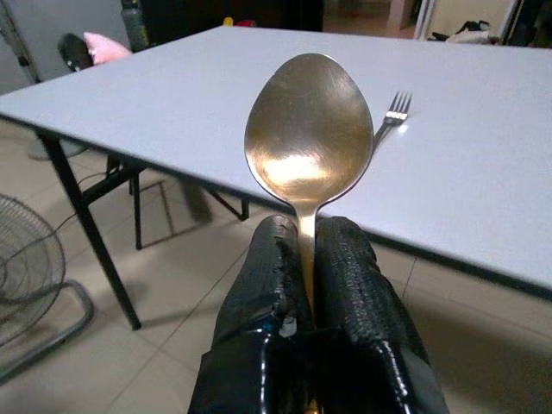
From this vantage point, how far off is the gold-toned spoon @ (x=309, y=138)? Reply in plain English.
Answer:
I'd say 0.115 meters.
Tell me how far into the scene point (x=116, y=329) sits, measured from the camera. Reply in plain English.
Answer:
Somewhere near 0.895 meters.
Give me the range from the camera to point (x=329, y=268). Reply in plain English.
Answer:
The camera is 0.072 meters from point (x=329, y=268).
Which one is less deep in the scene, point (x=260, y=110) or point (x=247, y=38)? Reply in plain English.
Answer:
It's point (x=260, y=110).
Please report how much more distance separates the camera from point (x=88, y=327) than from point (x=121, y=400). Reply in plain English.
Answer:
Close to 0.121 meters.
distance camera point (x=448, y=197)
Reply in plain English.
Answer:
About 0.306 meters from the camera.
Let me check the distance from the gold-toned spoon @ (x=309, y=138) to point (x=329, y=268). Reply in plain English.
Answer:
Somewhere around 0.056 meters.
